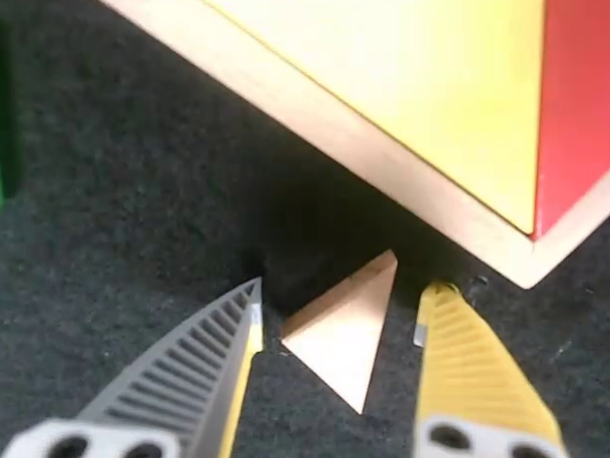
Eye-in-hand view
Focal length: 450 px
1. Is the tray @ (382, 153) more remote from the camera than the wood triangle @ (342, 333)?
nope
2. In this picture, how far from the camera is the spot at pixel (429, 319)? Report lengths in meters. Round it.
0.11 m
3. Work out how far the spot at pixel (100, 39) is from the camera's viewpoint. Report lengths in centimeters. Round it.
9 cm
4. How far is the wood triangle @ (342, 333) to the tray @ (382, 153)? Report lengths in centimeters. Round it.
5 cm
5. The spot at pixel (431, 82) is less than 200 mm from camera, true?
yep
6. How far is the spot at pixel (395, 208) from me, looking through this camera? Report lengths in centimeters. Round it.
11 cm
